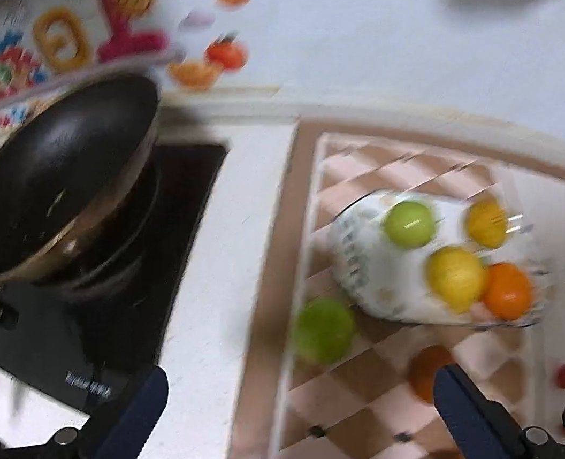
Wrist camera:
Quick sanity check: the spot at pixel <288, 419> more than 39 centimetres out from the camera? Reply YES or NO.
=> NO
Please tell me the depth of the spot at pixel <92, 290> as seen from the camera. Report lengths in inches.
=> 13.9 inches or so.
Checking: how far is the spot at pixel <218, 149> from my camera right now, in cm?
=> Looks like 46.8 centimetres.
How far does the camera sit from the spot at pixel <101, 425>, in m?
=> 0.065 metres or so.
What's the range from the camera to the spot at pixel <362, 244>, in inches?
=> That's 13.9 inches.
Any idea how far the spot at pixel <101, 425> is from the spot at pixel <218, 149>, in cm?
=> Estimated: 43.8 centimetres.
